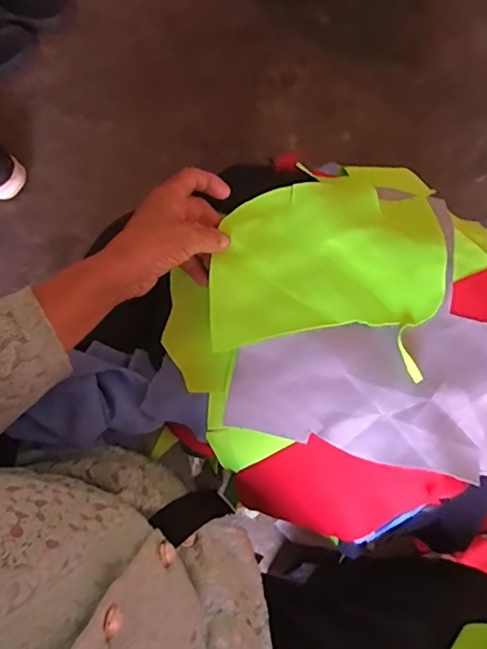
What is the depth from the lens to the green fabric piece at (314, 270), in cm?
47.1
